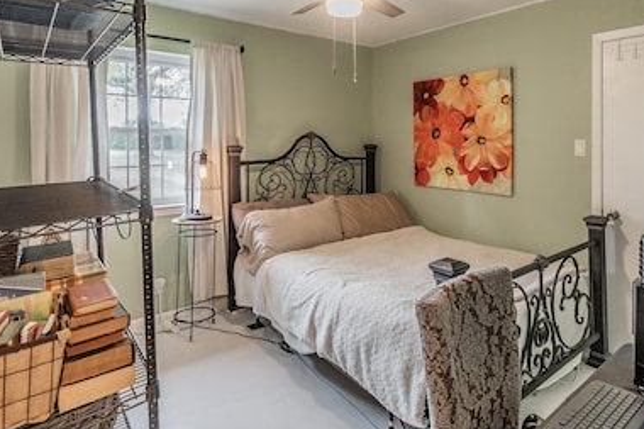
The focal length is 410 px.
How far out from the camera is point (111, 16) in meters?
1.06

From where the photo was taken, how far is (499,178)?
3.28 meters

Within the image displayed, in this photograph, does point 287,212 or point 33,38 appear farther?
point 287,212

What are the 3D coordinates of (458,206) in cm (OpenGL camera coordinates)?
(123, 10, -366)

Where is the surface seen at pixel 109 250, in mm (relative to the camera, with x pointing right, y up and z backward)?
(-1523, -225, -3133)

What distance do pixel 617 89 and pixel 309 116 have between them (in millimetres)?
2525

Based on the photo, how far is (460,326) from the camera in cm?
129

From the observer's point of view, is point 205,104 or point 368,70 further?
point 368,70

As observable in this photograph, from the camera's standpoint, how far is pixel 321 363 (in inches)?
114

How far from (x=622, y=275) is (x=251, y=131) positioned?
3.01 metres

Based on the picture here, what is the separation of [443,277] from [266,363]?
4.88 ft

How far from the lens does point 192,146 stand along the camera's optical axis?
3.38m

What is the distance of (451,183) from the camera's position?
3.66 meters

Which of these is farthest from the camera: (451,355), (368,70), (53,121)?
(368,70)

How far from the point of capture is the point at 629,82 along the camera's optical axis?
2.47 m

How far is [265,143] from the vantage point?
3.76 meters

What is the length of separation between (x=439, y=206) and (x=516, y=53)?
1.48m

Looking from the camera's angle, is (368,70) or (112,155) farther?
(368,70)

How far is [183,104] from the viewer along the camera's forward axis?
11.4 ft

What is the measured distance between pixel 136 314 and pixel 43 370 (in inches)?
99.5

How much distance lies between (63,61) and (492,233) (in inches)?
123

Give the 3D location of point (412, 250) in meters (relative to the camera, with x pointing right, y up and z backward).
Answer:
(0.70, -0.25, -3.21)

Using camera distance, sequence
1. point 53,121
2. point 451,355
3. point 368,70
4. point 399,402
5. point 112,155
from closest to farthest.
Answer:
1. point 451,355
2. point 399,402
3. point 53,121
4. point 112,155
5. point 368,70
